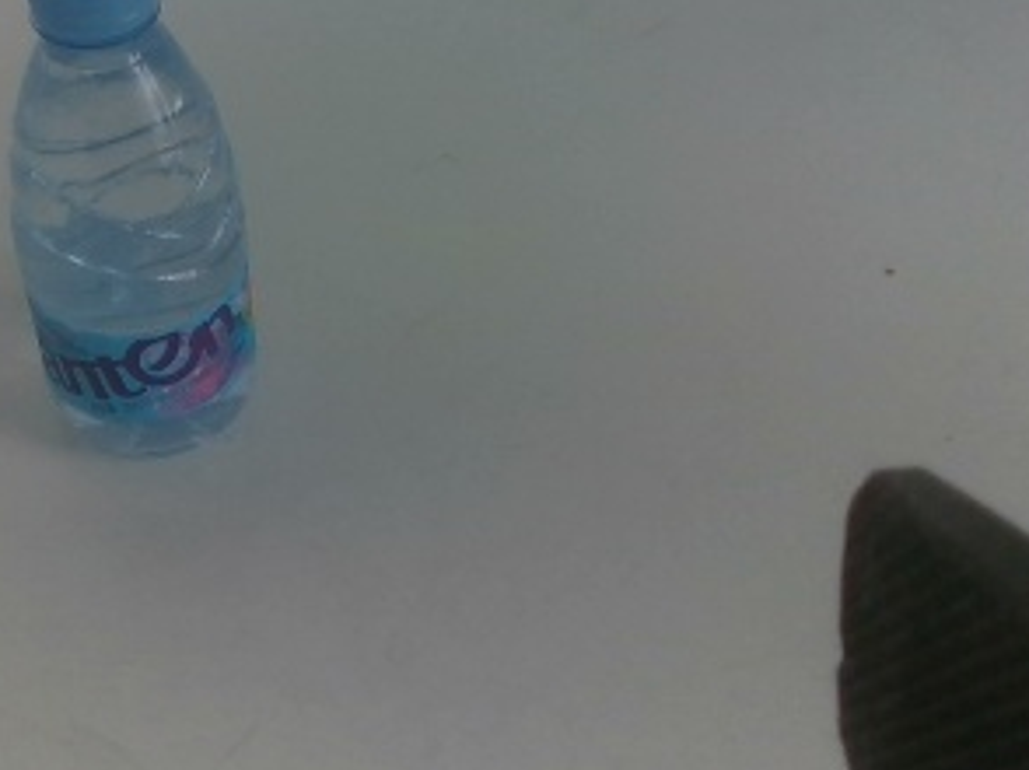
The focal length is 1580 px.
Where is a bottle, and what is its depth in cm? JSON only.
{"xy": [127, 187], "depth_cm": 41.0}
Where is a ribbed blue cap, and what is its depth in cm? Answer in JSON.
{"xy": [96, 1], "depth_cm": 38.3}
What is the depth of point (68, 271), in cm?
42.4
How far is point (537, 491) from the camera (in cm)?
45.7
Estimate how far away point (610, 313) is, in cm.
50.5
